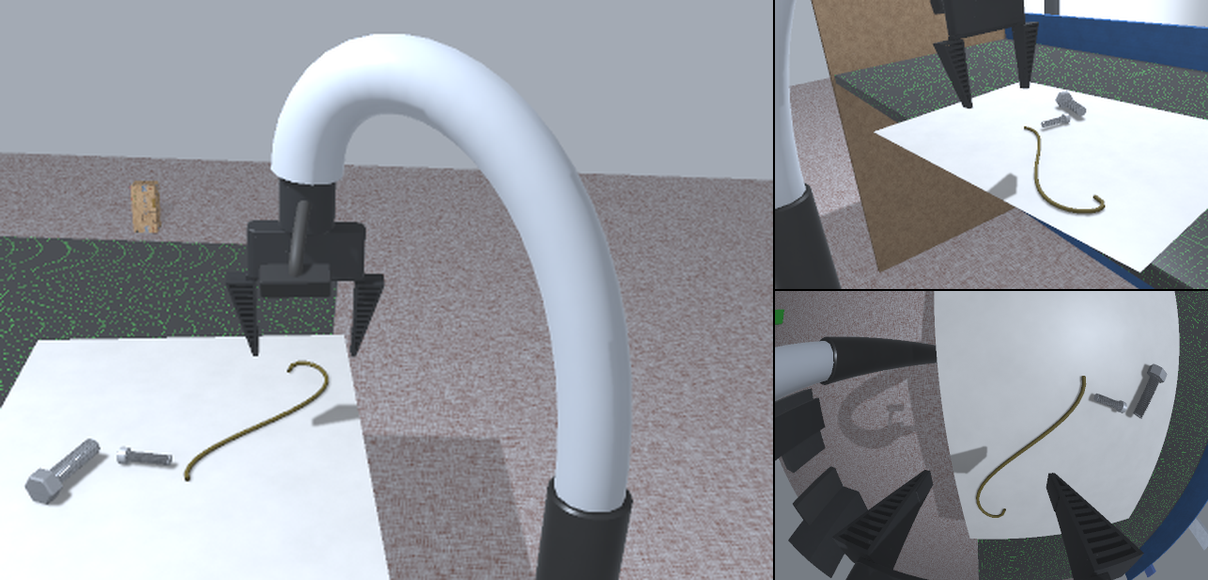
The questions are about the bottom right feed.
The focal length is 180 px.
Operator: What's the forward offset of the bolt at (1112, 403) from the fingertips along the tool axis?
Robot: 0.098 m
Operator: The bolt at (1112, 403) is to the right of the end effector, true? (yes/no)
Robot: yes
